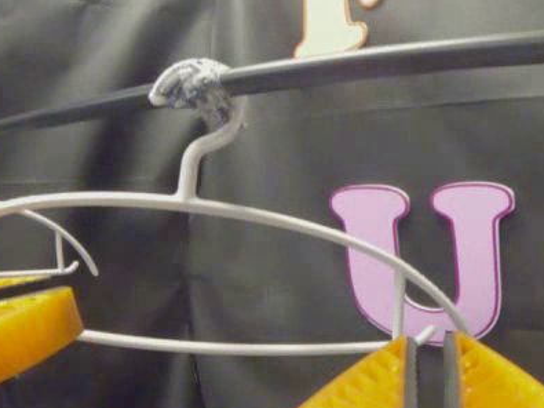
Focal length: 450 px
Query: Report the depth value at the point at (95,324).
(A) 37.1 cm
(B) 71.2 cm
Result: B
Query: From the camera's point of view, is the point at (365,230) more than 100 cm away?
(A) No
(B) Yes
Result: A
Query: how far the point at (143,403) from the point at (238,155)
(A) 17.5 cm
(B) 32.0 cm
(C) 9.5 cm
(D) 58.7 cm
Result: D
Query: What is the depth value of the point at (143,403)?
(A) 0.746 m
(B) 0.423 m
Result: A
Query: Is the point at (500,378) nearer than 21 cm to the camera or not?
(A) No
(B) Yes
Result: B
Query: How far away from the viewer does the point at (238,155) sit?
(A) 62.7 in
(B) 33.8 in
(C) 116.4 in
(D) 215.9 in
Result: B
